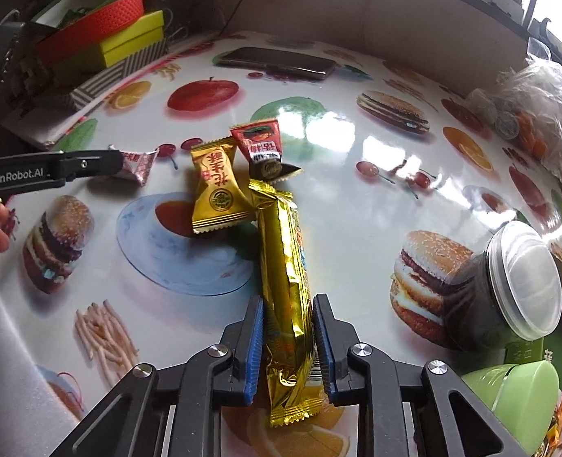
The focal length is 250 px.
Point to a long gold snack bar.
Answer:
[283,253]

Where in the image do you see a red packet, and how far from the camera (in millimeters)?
(258, 145), 172 millimeters

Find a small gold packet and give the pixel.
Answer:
(216, 192)

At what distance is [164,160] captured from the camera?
190 millimetres

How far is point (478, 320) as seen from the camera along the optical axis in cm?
10.2

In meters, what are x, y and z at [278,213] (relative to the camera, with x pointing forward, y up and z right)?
(0.125, 0.008, -0.001)

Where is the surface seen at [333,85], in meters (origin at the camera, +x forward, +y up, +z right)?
(0.277, 0.181, 0.065)

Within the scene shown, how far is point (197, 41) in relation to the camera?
0.41m

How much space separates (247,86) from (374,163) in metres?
0.17

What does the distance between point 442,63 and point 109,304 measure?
0.60 meters

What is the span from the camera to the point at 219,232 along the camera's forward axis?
0.509 feet

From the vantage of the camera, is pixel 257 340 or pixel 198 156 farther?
pixel 198 156

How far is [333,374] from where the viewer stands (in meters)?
0.07

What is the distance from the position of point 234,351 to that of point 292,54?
38.6 cm

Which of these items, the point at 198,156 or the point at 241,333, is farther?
the point at 198,156

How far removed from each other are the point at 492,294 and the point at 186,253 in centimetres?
17.4

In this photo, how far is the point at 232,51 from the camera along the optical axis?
1.127 ft

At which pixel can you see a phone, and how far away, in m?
(279, 63), 0.291 m

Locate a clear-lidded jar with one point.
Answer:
(507, 286)

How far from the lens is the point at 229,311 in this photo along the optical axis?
12.9 centimetres

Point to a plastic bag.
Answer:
[532, 98]

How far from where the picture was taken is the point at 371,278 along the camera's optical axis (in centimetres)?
14.3

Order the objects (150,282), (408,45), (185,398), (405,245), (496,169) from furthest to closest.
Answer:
(408,45)
(496,169)
(405,245)
(150,282)
(185,398)
